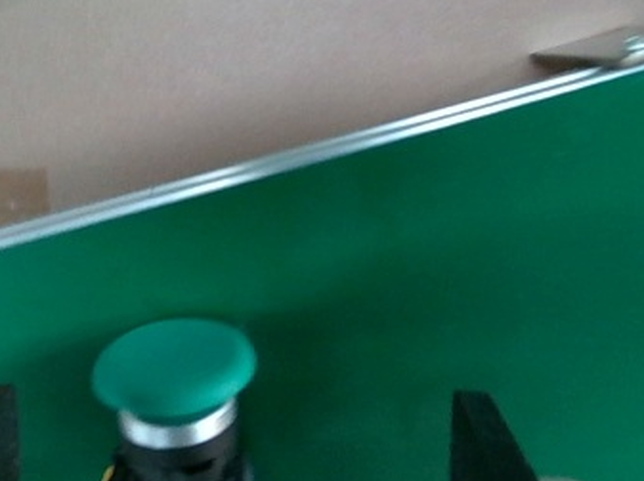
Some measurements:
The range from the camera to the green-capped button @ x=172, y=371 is 7.2 inches.
